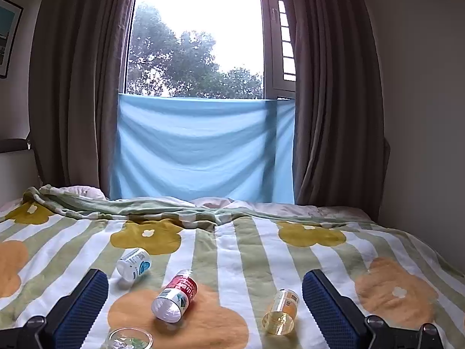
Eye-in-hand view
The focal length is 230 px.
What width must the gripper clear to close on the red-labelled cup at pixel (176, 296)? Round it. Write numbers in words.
six centimetres
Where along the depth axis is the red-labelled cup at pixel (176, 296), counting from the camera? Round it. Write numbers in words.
forty centimetres
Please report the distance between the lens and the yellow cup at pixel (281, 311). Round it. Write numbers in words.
thirty-five centimetres
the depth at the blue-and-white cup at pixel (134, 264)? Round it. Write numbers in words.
fifty-two centimetres
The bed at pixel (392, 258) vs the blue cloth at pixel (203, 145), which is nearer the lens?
the bed
